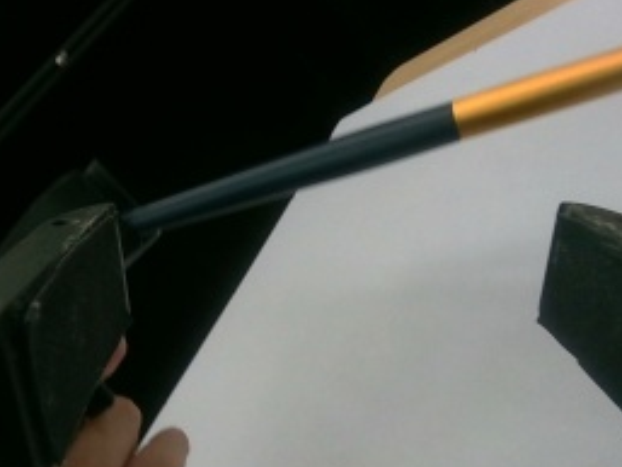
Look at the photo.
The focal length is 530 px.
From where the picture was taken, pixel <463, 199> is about 33.5cm away.
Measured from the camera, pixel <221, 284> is 122.5cm away.
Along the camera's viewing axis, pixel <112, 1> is 114.1cm out.
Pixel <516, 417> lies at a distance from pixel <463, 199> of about 15.8cm.
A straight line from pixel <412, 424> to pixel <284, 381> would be 12.6cm long.
